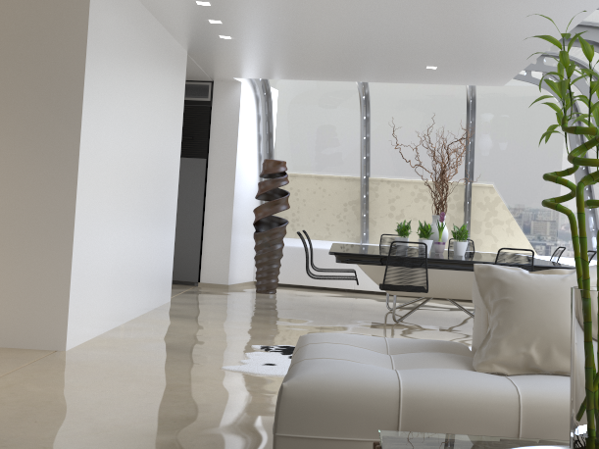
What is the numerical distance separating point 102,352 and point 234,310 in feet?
10.8

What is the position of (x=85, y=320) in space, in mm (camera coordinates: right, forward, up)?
(-1644, 6921, -738)

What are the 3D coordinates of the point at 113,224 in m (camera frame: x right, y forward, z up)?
(-1.57, 7.53, 0.00)

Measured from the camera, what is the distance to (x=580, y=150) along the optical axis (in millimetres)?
2293

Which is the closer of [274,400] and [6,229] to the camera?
[274,400]

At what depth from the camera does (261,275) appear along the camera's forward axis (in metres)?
11.9

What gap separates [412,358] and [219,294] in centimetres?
769

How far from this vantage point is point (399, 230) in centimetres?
996

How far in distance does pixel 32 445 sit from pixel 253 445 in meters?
0.97

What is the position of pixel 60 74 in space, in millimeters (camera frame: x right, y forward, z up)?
(-1723, 6464, 1084)

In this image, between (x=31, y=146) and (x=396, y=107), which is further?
(x=396, y=107)

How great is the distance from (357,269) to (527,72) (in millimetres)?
3772

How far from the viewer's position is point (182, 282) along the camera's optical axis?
12577 millimetres

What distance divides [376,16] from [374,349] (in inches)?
167

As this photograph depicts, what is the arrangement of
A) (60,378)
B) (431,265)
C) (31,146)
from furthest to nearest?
(431,265)
(31,146)
(60,378)

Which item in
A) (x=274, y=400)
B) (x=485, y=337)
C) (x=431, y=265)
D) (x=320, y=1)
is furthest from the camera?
(x=431, y=265)

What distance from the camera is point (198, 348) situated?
22.7 feet

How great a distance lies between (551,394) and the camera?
10.8ft

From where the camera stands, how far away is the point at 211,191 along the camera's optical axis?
12.4 metres

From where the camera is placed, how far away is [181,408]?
482cm

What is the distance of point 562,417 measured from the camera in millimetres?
3230

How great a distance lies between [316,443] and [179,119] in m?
7.25

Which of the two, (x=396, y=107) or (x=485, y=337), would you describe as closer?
(x=485, y=337)
